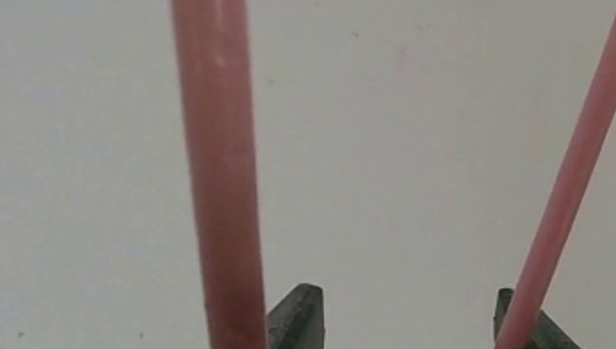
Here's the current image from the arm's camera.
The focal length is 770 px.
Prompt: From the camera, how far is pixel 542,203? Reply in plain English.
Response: Pixel 542,203 sits 10.8 inches from the camera.

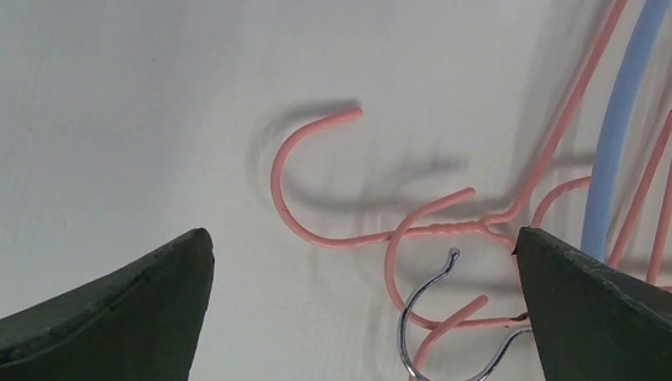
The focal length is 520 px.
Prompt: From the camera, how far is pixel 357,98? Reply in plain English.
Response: Pixel 357,98 sits 8.5 inches from the camera.

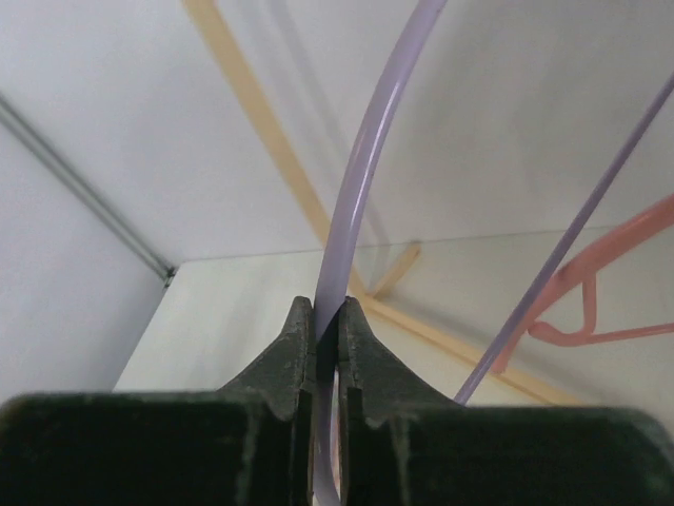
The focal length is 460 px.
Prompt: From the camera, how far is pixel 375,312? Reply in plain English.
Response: Pixel 375,312 sits 27.7 inches from the camera.

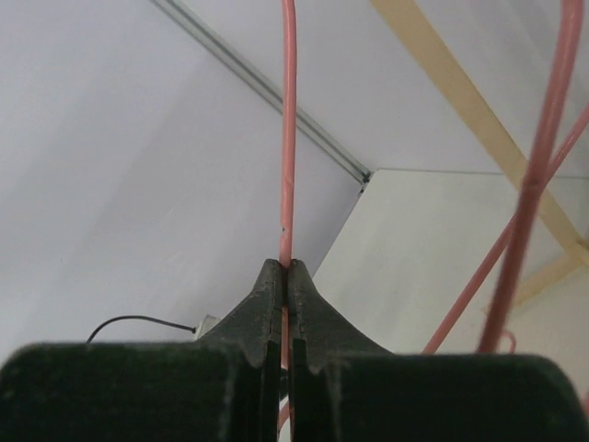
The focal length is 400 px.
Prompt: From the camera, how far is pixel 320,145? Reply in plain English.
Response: Pixel 320,145 sits 36.4 inches from the camera.

